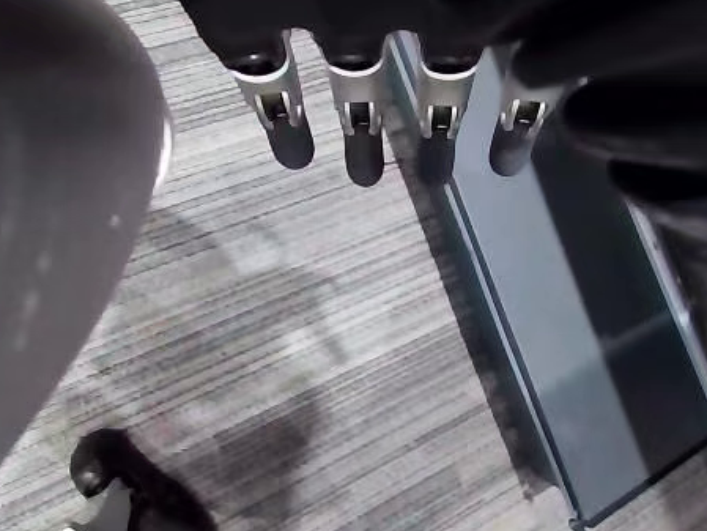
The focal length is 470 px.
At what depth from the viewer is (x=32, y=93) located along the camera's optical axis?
11.2cm

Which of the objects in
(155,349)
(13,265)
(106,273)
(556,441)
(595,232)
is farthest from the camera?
(155,349)

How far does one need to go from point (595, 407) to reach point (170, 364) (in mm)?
487

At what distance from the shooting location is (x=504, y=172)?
16.2 centimetres

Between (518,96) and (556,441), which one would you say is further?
(556,441)

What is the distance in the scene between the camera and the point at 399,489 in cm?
60.2

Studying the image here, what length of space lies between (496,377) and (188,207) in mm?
444

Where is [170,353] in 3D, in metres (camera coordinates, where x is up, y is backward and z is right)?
(-0.102, -0.582, -0.207)

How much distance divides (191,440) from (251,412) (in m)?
0.071

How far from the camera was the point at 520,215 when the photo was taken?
1.686ft

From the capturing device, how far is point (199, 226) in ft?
1.965

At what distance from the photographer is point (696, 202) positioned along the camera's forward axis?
6.2 cm

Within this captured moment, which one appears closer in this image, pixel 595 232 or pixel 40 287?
pixel 40 287

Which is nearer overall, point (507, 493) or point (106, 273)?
point (106, 273)

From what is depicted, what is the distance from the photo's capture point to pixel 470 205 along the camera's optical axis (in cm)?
50.5

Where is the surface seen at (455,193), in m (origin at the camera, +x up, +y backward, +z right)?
(0.077, -0.501, 0.110)

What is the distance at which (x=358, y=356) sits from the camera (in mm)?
609

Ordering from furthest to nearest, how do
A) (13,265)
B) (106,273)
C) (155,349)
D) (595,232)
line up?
1. (155,349)
2. (595,232)
3. (106,273)
4. (13,265)

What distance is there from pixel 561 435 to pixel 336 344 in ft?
0.939

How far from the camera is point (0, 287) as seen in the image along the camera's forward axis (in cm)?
10.9

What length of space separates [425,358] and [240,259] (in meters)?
0.265

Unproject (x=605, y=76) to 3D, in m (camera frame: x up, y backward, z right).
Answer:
(0.027, -0.065, 0.035)

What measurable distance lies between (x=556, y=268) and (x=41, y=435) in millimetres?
588
